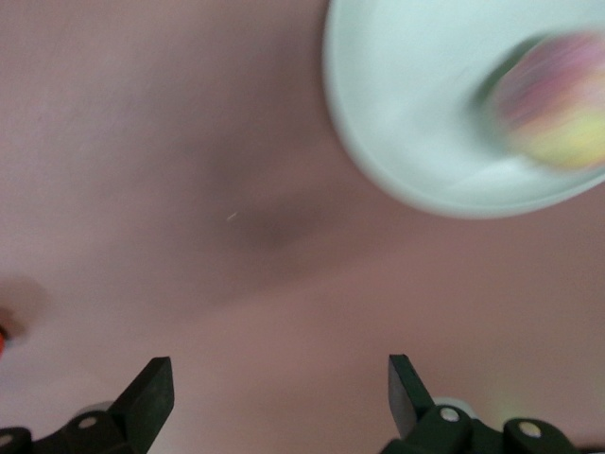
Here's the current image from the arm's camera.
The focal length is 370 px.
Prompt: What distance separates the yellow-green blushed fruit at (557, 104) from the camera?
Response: The camera sees the yellow-green blushed fruit at (557, 104) at a depth of 0.191 meters.

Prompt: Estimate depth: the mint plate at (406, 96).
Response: The mint plate at (406, 96) is at a depth of 0.253 meters.

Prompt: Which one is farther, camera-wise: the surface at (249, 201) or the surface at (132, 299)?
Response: Of the surface at (249, 201) and the surface at (132, 299), the one sitting further away is the surface at (132, 299).

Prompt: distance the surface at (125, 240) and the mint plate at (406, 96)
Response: In the real scene, the surface at (125, 240) and the mint plate at (406, 96) are separated by 0.289 meters, point to point.

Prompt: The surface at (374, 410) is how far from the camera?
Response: From the viewpoint of this photo, the surface at (374, 410) is 0.489 meters away.

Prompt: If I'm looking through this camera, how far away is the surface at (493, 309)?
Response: The distance between the lens and the surface at (493, 309) is 0.366 meters.

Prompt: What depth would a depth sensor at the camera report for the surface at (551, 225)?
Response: The image puts the surface at (551, 225) at a depth of 0.306 meters.

